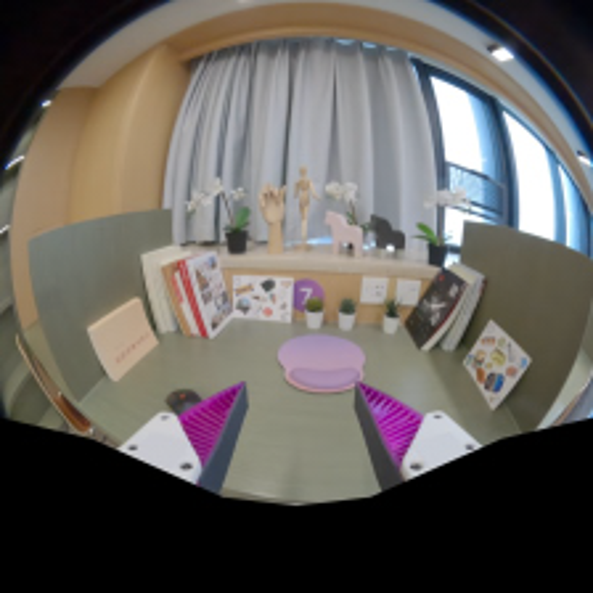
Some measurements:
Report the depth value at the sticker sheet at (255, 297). I'd estimate 0.786 m.
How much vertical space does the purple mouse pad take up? It's 0.023 m tall.
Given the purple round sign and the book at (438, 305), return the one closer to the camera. It's the book.
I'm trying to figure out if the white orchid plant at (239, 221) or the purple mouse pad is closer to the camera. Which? The purple mouse pad, by the look of it.
